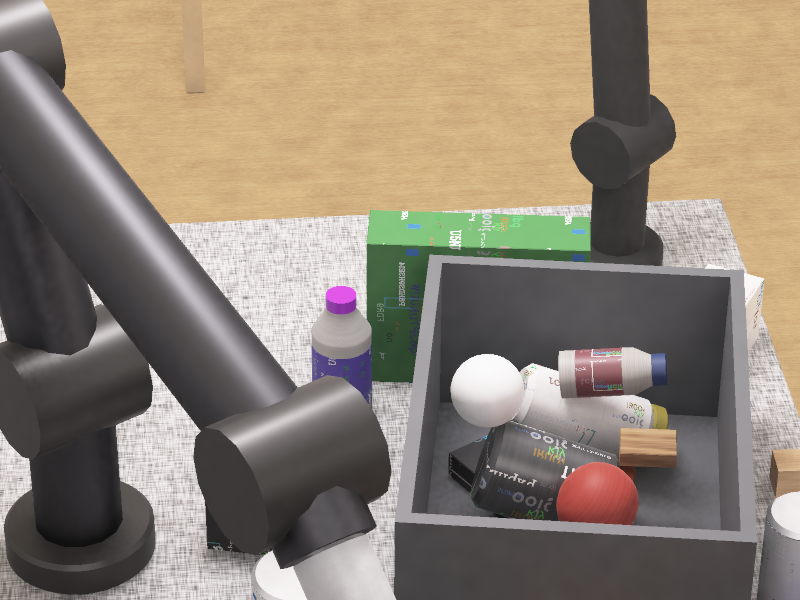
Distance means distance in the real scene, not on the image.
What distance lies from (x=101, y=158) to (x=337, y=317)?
44.2cm

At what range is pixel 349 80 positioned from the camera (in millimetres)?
4641

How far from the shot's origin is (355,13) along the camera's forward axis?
4847mm

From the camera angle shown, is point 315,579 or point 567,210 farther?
point 567,210

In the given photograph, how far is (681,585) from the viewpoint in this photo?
215.5cm

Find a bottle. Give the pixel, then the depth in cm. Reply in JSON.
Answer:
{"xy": [343, 342], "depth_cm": 246.9}

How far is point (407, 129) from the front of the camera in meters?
4.50

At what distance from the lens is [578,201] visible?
14.154ft

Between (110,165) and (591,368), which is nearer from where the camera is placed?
(110,165)

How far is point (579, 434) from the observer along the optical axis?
7.945 ft

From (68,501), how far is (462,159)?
7.251 ft

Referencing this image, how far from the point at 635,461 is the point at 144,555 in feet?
1.49

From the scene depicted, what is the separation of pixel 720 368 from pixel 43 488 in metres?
0.67

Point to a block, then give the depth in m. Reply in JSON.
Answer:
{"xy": [648, 447], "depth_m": 2.335}

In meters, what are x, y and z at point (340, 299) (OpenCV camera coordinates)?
(-0.057, 0.000, 2.463)

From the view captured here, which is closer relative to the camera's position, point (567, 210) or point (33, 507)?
point (33, 507)

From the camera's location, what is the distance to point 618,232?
2.69 meters

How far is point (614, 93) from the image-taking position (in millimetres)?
2602

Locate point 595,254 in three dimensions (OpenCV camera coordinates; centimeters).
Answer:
(20.6, -4.8, 271.1)
